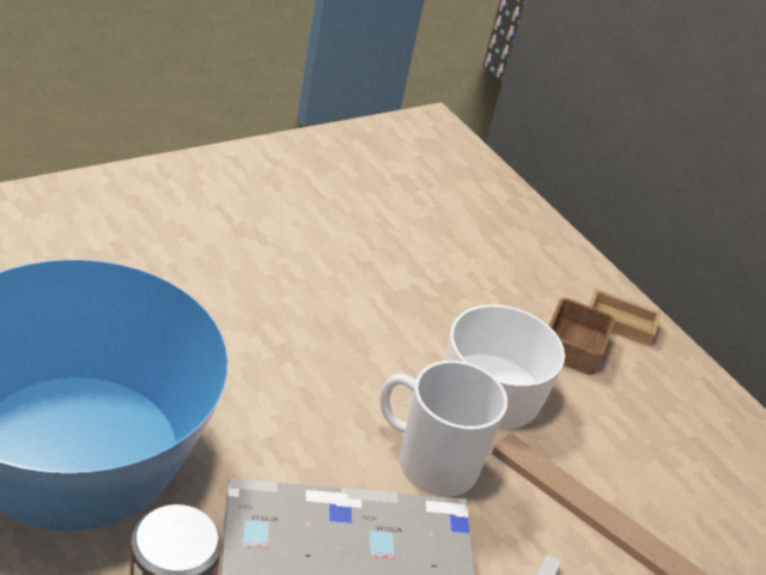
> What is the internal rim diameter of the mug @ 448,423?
81 millimetres
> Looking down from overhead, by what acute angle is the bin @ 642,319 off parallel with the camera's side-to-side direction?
20 deg
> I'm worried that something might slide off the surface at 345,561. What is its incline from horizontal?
0 deg
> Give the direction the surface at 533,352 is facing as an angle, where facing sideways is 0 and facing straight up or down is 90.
5 deg
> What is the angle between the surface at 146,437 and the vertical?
90 deg
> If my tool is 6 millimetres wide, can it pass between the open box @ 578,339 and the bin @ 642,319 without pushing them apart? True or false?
true
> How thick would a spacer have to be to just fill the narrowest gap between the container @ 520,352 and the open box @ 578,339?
31 millimetres
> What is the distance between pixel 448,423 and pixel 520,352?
235 millimetres
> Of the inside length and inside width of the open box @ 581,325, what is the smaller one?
57 millimetres
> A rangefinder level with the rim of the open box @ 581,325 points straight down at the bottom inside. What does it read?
27 millimetres
